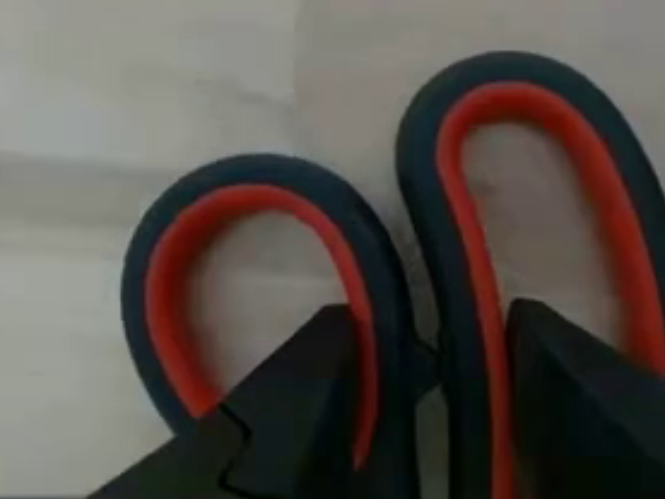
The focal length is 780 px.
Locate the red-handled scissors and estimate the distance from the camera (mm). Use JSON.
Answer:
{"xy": [249, 169], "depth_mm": 98}

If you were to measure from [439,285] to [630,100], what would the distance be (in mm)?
33

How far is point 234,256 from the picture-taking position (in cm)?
10.3

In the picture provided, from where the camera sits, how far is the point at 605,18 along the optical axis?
0.097 m

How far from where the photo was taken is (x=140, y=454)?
107 millimetres

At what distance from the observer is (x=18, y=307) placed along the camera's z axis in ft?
0.358

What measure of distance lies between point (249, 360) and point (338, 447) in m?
0.024

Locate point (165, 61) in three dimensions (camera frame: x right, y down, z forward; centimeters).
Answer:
(-2.3, -2.6, 10.6)

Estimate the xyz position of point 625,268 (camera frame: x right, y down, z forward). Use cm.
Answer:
(3.5, 0.2, 9.2)

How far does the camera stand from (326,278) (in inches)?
4.00

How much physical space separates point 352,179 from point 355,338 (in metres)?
0.020

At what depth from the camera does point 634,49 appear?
0.316 ft

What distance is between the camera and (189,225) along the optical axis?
0.100m

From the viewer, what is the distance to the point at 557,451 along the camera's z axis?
0.267 ft

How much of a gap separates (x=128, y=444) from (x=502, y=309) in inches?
2.08
